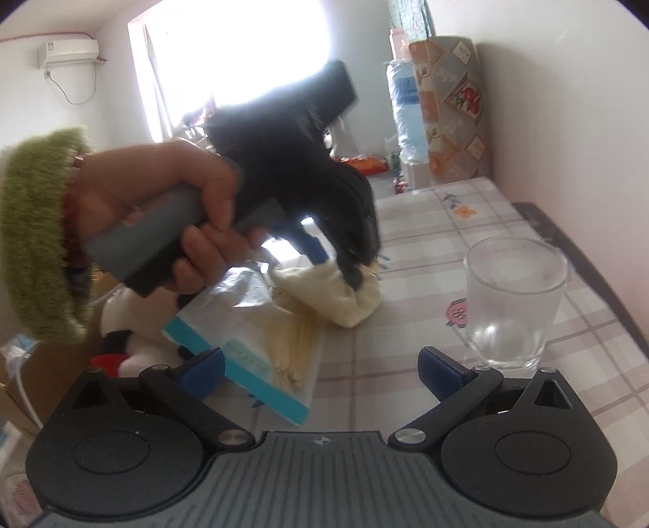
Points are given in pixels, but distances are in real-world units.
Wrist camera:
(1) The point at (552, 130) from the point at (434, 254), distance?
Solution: 42.9cm
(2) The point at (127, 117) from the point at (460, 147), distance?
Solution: 328.7cm
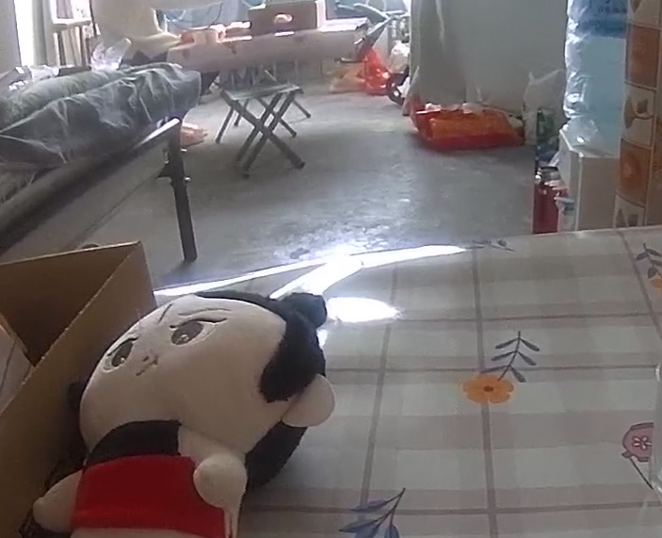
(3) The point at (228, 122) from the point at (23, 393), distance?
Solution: 281.8cm
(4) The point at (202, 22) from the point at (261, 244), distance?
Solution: 162.4cm
